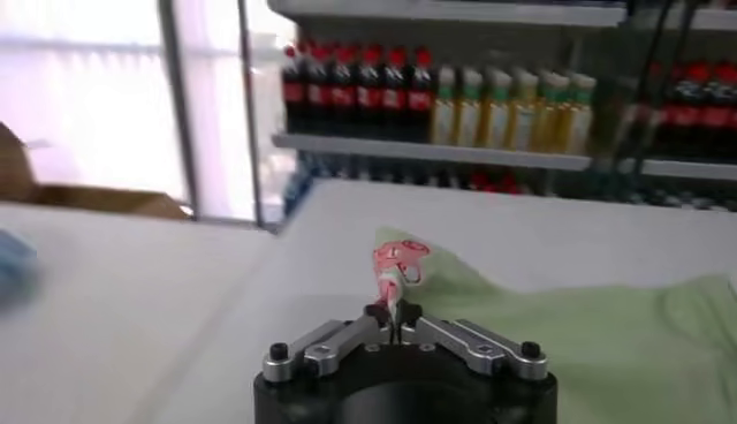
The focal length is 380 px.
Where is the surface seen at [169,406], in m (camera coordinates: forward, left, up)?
(0.231, 0.122, -0.115)

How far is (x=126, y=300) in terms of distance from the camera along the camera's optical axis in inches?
12.41

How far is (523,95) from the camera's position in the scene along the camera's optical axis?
3.318 ft

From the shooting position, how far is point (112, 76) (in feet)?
5.95

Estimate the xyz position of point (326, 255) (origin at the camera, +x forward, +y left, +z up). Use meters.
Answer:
(0.394, 0.044, -0.038)

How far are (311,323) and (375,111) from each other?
2.808 ft

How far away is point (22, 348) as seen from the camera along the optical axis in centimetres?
26.6

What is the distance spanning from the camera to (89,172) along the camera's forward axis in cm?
205.0

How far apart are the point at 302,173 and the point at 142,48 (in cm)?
112.1

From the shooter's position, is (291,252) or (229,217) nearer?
(291,252)

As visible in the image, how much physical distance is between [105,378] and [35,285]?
0.491ft

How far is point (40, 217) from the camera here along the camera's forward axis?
437 mm

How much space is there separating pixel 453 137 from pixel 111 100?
1743 mm

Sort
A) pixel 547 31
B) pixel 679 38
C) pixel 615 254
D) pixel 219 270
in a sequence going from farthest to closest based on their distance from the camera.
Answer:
1. pixel 547 31
2. pixel 679 38
3. pixel 615 254
4. pixel 219 270

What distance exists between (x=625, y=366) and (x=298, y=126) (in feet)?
3.32

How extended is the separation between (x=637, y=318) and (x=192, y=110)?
1.94m

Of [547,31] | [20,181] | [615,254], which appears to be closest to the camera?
[615,254]

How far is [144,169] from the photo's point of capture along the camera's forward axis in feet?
6.58

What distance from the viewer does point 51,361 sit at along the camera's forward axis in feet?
0.84

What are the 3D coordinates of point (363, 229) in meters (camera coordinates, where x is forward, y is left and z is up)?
(0.447, 0.006, -0.014)

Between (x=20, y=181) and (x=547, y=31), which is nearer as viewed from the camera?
(x=547, y=31)

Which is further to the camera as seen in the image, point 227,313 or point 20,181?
point 20,181

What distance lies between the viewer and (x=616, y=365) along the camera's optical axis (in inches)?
10.02
